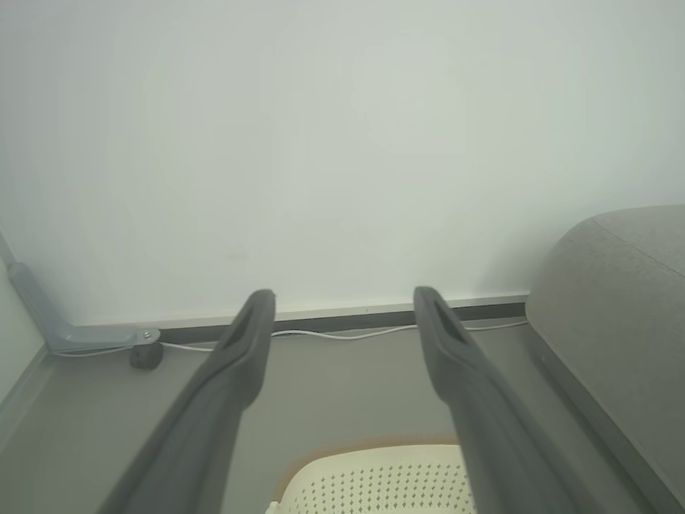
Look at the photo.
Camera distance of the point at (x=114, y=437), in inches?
That's 22.6 inches.
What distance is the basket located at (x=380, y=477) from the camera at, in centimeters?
The camera is 43.4 centimeters from the basket located at (x=380, y=477).
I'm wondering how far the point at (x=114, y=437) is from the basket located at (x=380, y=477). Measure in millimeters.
Straight line: 463 millimeters.
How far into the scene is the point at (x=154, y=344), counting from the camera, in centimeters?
That's 69.8 centimeters.
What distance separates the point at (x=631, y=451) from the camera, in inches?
Approximately 17.4 inches.
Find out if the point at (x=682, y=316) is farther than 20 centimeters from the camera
Yes.
